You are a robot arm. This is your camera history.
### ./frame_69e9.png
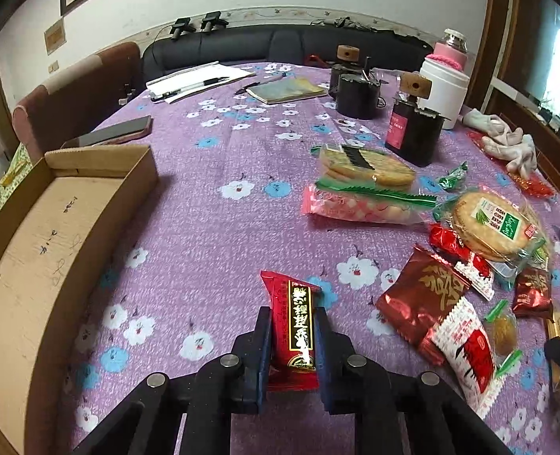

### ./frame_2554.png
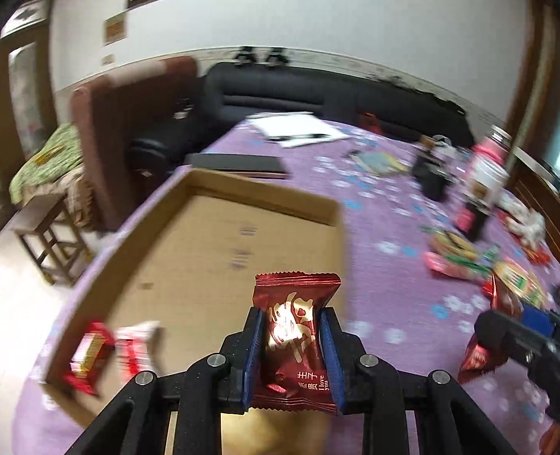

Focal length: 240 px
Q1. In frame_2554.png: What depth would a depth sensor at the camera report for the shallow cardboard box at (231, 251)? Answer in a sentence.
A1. The z-distance from the camera to the shallow cardboard box at (231, 251) is 10 inches.

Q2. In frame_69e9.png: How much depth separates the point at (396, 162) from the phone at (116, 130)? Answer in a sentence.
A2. The front-to-back separation from the point at (396, 162) back to the phone at (116, 130) is 4 inches.

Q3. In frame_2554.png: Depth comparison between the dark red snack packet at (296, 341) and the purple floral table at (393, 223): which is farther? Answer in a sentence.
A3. Between the dark red snack packet at (296, 341) and the purple floral table at (393, 223), the greater distance from the camera belongs to the purple floral table.

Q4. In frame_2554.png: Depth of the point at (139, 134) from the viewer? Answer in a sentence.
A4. The z-distance from the camera to the point at (139, 134) is 43 inches.

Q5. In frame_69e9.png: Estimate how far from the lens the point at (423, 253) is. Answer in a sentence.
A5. The point at (423, 253) is at a depth of 6 inches.

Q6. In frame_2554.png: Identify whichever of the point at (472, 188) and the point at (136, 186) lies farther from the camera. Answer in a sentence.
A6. Seen from the camera, of the point at (472, 188) and the point at (136, 186) the further one is the point at (136, 186).

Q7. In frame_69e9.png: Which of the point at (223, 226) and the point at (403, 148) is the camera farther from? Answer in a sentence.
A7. Of the two, the point at (223, 226) and the point at (403, 148), the farther is the point at (403, 148).

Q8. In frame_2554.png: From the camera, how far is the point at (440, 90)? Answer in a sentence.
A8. From where the picture was taken, the point at (440, 90) is about 48 inches away.

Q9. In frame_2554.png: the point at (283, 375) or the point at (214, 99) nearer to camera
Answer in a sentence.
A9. Of the point at (214, 99) and the point at (283, 375), the one nearer the lens is the point at (283, 375).

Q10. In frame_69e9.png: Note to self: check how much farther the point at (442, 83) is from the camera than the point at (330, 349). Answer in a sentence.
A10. Relative to the point at (330, 349), the point at (442, 83) is further back by 7 inches.

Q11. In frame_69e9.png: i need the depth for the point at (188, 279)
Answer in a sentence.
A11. From the lens, the point at (188, 279) is about 5 inches away.

